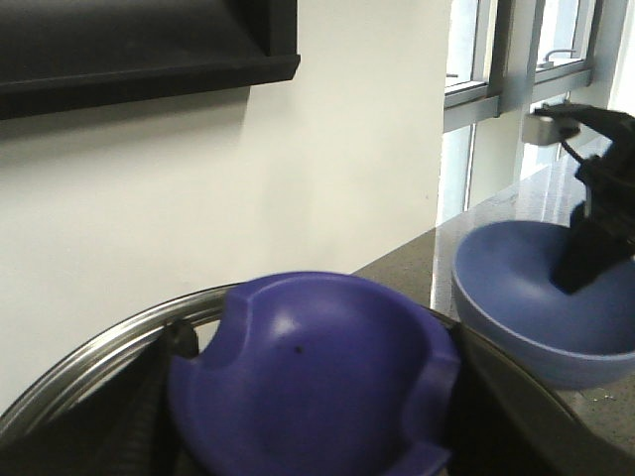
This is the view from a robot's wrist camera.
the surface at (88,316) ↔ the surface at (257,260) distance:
0.192 meters
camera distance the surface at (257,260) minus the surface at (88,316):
0.128 meters
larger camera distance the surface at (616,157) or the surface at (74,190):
the surface at (74,190)
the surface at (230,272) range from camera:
0.553 meters
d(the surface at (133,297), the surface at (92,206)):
0.101 meters
